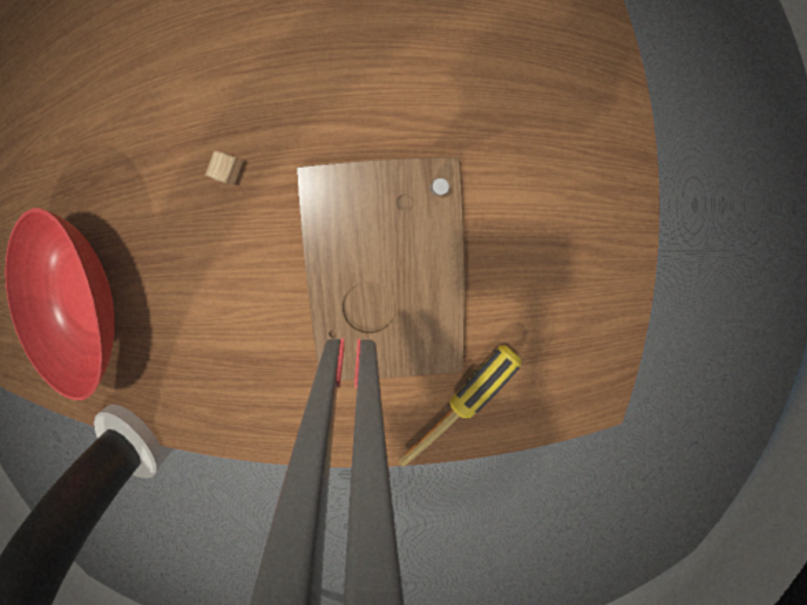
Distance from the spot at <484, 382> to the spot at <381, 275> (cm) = 10.4
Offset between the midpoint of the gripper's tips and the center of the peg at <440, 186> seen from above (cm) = 7.9
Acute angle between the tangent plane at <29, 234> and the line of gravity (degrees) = 26
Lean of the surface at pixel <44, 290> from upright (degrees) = 47
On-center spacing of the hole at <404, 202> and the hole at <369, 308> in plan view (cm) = 7.1
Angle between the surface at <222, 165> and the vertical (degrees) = 89
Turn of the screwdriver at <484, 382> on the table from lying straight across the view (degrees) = 51
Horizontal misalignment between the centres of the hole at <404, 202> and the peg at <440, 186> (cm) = 2.2
